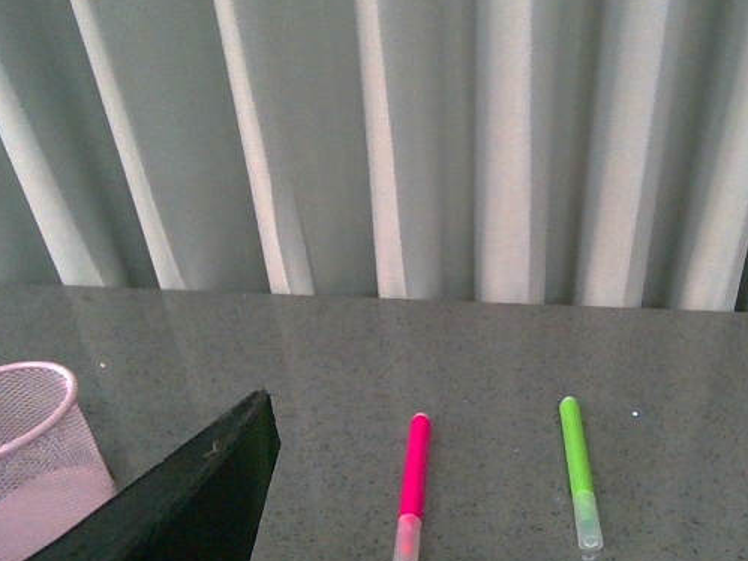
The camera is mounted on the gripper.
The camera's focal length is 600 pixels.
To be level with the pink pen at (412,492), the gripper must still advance 201 millimetres.
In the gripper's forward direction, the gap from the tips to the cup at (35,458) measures 152 millimetres.
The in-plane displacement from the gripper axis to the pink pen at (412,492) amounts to 42 millimetres left and 259 millimetres down.
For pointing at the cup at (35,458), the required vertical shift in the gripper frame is down.
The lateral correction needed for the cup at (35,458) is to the left.
